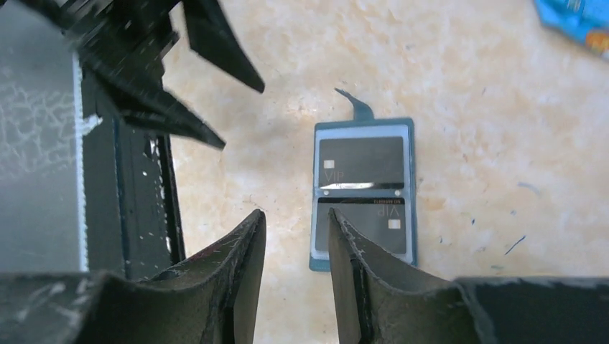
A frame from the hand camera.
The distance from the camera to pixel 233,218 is 14 in.
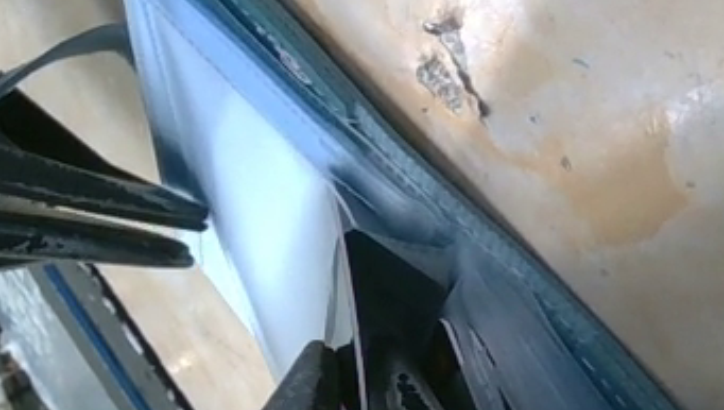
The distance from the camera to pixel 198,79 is 6 in.
